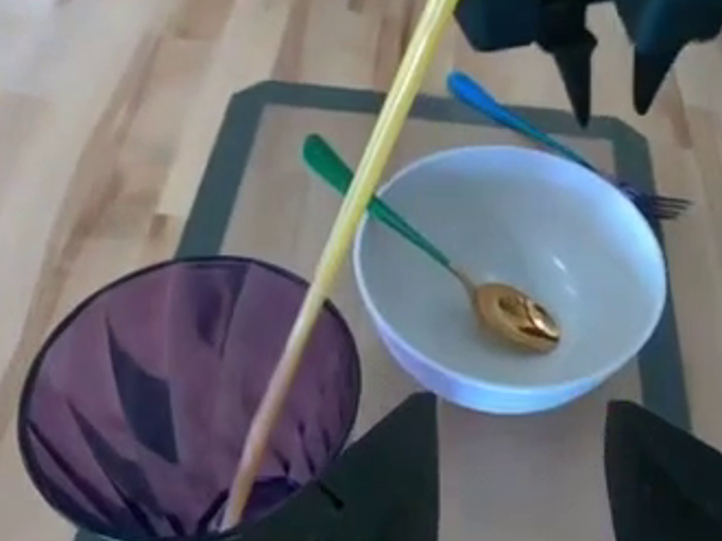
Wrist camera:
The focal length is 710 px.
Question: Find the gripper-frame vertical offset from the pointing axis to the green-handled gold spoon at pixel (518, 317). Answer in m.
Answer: You'd move 0.090 meters down.

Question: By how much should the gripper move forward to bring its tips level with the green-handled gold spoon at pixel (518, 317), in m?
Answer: 0.284 meters in the pointing direction.

